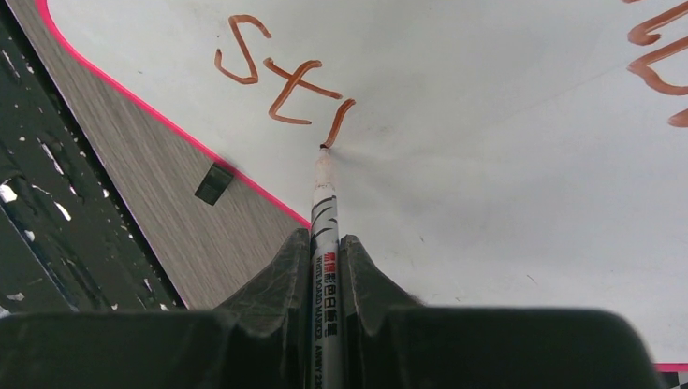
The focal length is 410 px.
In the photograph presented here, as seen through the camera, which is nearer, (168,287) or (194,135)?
(194,135)

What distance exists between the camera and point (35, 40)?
223 millimetres

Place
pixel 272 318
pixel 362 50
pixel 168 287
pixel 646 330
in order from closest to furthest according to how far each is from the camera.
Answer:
pixel 272 318 < pixel 362 50 < pixel 646 330 < pixel 168 287

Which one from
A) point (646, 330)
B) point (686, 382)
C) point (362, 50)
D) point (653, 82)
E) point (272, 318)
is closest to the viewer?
point (272, 318)

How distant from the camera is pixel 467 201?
0.173m

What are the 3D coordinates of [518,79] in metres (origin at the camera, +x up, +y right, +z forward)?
(0.035, 0.053, 0.124)

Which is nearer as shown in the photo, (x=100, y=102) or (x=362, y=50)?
(x=362, y=50)

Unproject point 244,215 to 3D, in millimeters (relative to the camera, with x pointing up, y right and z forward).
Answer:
(-14, -65, 264)

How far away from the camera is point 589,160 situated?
0.136 m

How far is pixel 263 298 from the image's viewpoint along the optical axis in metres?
0.085

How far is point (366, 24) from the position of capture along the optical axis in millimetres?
131

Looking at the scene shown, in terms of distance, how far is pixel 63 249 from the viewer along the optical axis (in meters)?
0.255

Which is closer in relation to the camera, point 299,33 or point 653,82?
point 653,82

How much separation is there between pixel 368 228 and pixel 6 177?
22.2 centimetres

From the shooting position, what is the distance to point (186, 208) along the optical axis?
0.848ft

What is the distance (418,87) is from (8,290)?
0.289 m

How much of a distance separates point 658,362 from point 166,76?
10.99 inches

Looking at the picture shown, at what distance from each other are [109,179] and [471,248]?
0.217 m

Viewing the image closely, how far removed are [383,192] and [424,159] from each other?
32 millimetres

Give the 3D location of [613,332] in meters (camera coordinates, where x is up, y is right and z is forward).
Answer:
(-0.011, 0.022, 0.033)

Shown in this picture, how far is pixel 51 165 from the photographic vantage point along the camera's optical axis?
0.241 m

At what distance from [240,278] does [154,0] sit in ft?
0.588

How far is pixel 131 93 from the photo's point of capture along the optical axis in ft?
0.694
